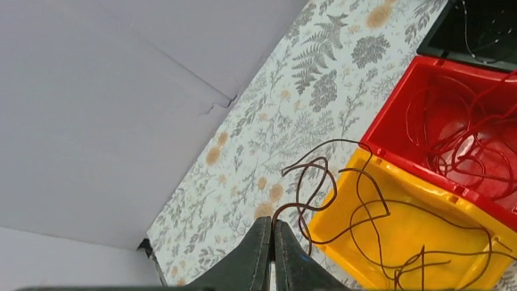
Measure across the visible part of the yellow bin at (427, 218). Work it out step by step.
Physical size ≈ 17.5 cm
Opposite edges: (333, 203), (495, 283)
Size in pixels = √((495 − 333)² + (283 − 203)²) = 181 px
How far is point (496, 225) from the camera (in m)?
0.31
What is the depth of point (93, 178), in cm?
65.4
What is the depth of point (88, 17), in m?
0.52
